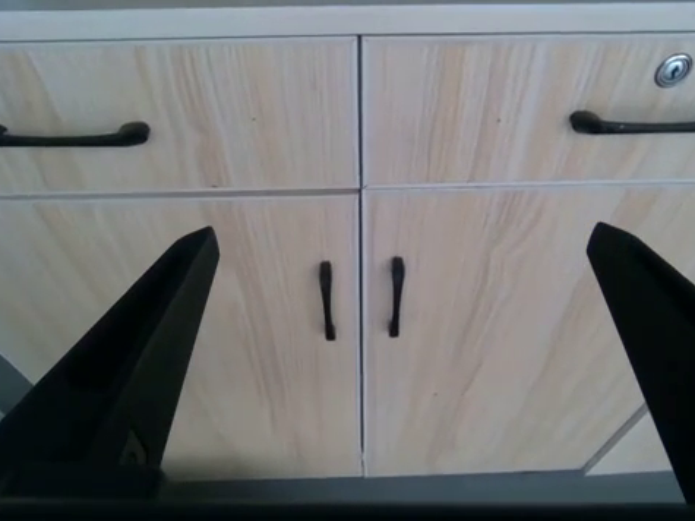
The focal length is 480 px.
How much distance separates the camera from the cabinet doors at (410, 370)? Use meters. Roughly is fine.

about 0.69 m

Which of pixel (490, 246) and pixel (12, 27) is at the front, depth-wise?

pixel (12, 27)

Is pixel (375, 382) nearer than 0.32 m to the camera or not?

no

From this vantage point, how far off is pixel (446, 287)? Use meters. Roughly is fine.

about 0.52 m

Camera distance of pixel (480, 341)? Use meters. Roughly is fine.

about 0.63 m

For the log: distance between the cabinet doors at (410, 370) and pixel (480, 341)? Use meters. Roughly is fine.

about 0.11 m

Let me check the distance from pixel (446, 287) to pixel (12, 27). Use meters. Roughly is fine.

about 0.42 m

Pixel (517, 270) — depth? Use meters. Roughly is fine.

about 0.51 m

